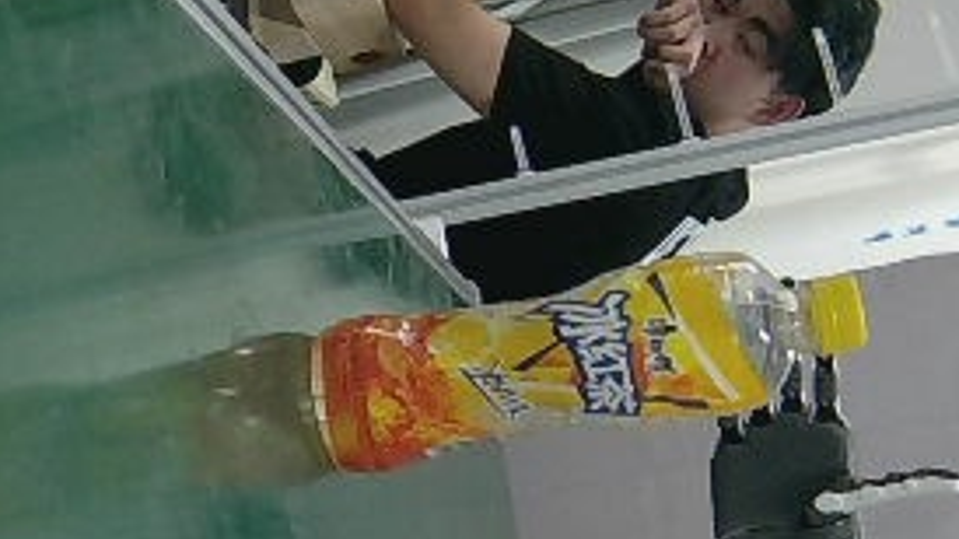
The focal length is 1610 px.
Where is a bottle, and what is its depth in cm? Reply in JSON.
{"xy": [687, 334], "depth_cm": 66.5}
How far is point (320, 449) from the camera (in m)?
0.654
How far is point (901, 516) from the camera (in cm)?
156.2
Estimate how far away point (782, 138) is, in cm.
161.7
